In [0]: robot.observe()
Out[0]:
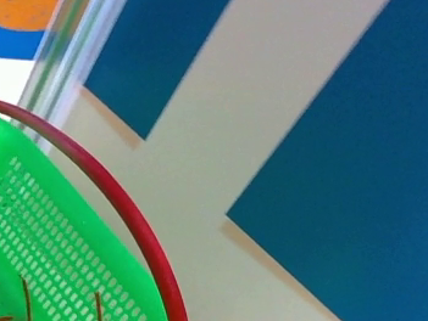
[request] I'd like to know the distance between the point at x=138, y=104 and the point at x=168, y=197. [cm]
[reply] 9.8 cm
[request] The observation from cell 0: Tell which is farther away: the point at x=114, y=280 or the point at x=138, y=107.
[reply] The point at x=138, y=107
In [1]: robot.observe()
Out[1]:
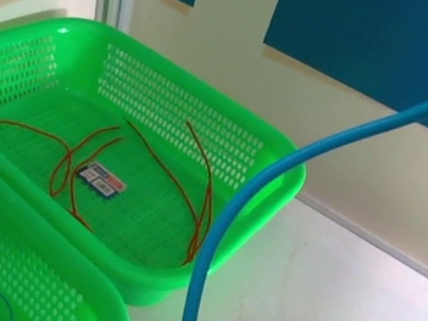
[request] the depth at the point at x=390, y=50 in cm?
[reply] 55.6 cm
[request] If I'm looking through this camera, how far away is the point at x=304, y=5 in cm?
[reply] 58.2 cm
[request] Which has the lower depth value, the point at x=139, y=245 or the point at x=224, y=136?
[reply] The point at x=139, y=245
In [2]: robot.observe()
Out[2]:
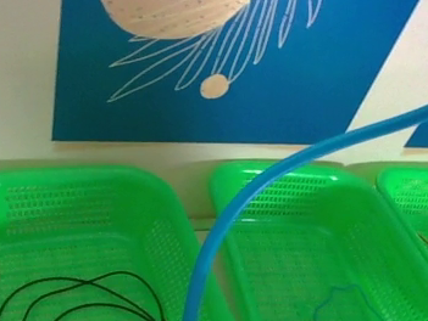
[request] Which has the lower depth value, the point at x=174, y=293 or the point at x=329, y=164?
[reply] The point at x=174, y=293
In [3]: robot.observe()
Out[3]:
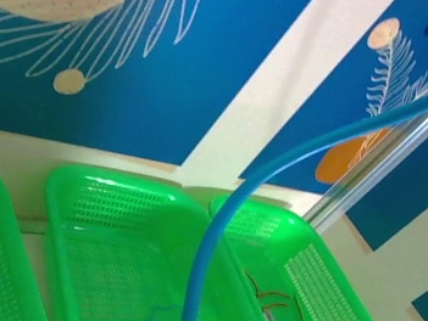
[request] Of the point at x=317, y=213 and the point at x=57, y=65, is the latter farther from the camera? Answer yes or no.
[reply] No
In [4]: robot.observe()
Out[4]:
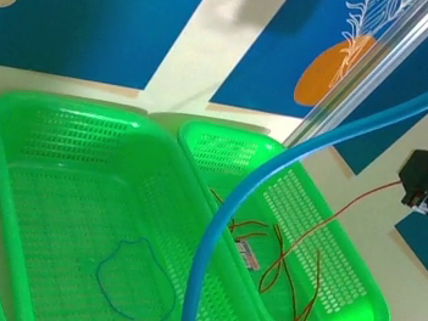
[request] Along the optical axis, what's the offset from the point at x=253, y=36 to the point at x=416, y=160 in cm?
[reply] -13.3 cm
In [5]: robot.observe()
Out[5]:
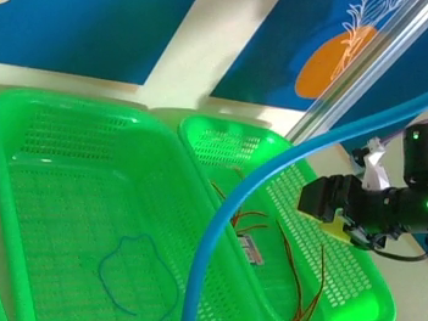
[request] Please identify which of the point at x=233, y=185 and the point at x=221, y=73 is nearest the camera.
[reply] The point at x=221, y=73
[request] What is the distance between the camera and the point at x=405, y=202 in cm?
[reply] 57.1 cm
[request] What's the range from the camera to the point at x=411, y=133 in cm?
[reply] 58.2 cm
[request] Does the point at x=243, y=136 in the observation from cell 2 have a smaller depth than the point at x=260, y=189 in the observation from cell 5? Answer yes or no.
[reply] Yes
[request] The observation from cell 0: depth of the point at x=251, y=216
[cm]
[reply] 43.8 cm
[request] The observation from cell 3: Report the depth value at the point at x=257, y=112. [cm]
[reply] 70.9 cm
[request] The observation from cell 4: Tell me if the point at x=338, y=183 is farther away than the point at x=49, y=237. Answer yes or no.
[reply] Yes
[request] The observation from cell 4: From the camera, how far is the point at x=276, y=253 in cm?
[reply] 79.2 cm
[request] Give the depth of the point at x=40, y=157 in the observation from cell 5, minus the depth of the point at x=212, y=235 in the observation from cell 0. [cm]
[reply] 15.5 cm
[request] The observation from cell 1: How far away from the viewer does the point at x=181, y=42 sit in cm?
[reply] 69.4 cm
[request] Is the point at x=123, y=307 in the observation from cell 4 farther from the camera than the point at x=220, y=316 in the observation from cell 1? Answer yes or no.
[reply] Yes
